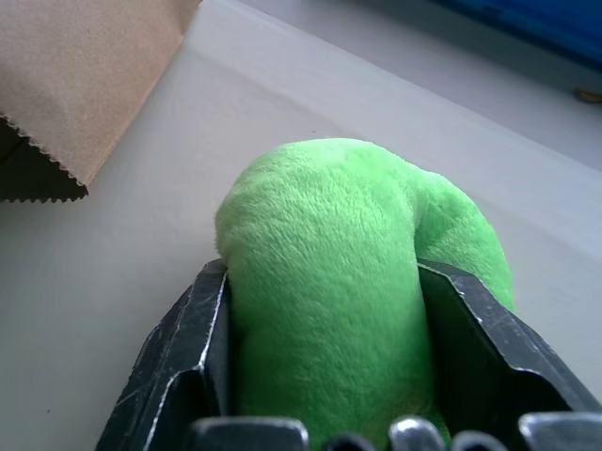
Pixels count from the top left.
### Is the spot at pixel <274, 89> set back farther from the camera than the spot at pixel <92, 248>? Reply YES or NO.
YES

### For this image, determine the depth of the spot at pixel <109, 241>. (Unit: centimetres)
11.8 cm

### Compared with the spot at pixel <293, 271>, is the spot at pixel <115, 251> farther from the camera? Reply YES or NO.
YES

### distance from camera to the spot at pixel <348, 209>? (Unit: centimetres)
7.8 cm

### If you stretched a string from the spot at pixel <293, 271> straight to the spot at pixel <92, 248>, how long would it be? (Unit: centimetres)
8.0 cm

